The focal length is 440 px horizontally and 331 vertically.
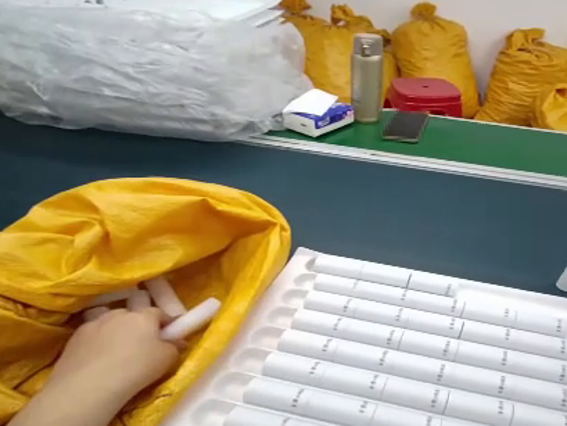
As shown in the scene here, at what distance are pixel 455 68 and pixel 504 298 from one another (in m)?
1.98

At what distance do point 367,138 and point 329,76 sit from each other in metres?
1.23

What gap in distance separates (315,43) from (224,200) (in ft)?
5.97

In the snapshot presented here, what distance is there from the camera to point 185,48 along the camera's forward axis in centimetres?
73.8

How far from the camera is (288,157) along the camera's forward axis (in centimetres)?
90.8

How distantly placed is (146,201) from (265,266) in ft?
0.43

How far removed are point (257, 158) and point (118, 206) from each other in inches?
20.29

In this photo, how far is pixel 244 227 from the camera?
0.49 m

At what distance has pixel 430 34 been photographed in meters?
2.00

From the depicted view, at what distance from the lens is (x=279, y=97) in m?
0.90

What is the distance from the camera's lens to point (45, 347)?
0.44m

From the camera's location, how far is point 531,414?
289 millimetres

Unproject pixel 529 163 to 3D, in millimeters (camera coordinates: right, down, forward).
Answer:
(492, -139, 794)

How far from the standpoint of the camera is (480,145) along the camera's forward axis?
83.4 centimetres

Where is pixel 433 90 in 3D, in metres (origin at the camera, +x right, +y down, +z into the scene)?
(0.580, -0.641, 1.645)

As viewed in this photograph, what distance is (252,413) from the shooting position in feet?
1.11

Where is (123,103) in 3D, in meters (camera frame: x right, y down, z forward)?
(-0.238, -0.230, 0.818)
